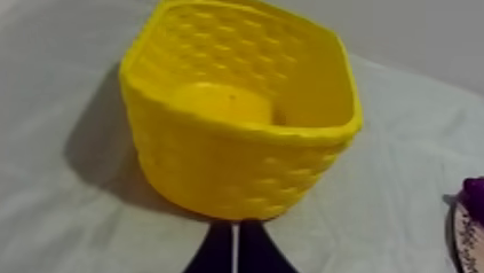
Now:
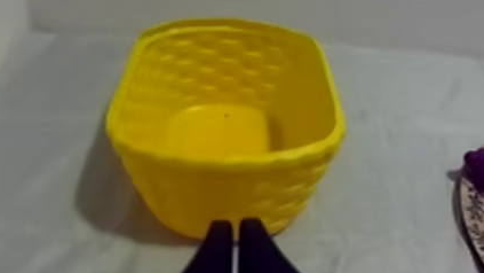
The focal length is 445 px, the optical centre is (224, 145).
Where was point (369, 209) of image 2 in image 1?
[363, 214]
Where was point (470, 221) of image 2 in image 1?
[462, 246]
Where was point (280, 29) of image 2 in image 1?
[305, 21]
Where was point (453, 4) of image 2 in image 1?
[470, 39]
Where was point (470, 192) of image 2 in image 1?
[465, 218]
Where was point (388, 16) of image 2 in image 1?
[405, 38]
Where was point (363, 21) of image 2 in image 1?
[379, 37]
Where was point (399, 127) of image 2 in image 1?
[401, 144]
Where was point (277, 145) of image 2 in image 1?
hidden
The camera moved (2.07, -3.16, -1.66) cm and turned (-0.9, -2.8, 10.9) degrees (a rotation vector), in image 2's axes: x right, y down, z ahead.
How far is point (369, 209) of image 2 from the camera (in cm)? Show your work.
Match in image 1: (363, 214)
Lens distortion: too large to triangulate
Depth ≈ 42.3 cm
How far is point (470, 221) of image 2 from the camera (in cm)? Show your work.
Match in image 1: (462, 246)
Lens distortion: too large to triangulate
Depth ≈ 39.5 cm
